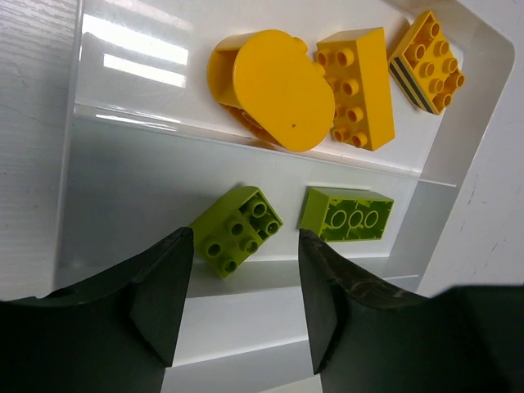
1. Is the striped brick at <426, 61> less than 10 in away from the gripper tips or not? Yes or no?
Yes
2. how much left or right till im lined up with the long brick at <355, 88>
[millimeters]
Right 58 mm
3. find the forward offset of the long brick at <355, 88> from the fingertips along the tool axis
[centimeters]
7.3 cm
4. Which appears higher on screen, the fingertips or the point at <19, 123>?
The point at <19, 123>
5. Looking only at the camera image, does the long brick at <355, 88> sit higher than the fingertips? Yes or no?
Yes
